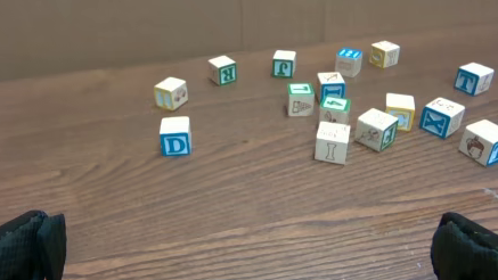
Width across the pale cube located at (376, 128), please. Give it in centimetres.
=> 4.3 cm
How far is the brown fruit-like drawing located at (475, 147) located from the pale cube located at (376, 128)? Give it in centimetres.
=> 9.7 cm
Guess how far the brown fruit-like drawing located at (475, 147) is from the lens. Give it in centimetres.
=> 36.3 cm
